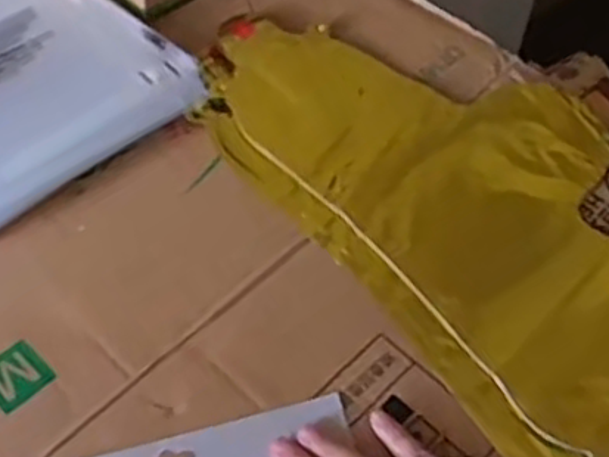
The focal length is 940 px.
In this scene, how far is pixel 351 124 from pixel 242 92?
0.271 ft

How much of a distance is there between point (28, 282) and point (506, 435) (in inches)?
11.36

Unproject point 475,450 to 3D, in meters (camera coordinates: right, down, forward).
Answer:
(0.093, 0.120, 0.510)

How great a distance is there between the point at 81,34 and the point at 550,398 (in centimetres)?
40.1

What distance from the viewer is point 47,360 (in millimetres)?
531

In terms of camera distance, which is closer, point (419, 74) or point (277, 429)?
point (277, 429)

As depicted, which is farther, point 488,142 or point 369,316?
point 488,142

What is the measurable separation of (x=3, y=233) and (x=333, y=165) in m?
0.211

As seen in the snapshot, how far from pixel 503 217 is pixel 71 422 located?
0.941 feet

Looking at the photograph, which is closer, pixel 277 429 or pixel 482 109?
pixel 277 429

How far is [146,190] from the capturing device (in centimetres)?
60.2

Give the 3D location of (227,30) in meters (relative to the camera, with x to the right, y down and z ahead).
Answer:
(-0.055, -0.143, 0.673)

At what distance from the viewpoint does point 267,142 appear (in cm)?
62.9

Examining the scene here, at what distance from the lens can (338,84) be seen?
649 mm

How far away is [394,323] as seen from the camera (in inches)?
21.66

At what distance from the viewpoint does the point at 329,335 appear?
54.6 centimetres

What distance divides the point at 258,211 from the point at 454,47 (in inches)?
8.16

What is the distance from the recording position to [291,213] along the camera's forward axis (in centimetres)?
59.6

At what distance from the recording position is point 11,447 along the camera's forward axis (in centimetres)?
49.9

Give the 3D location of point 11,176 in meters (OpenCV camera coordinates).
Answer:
(-0.183, -0.033, 0.588)

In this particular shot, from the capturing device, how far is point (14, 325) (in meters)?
0.543
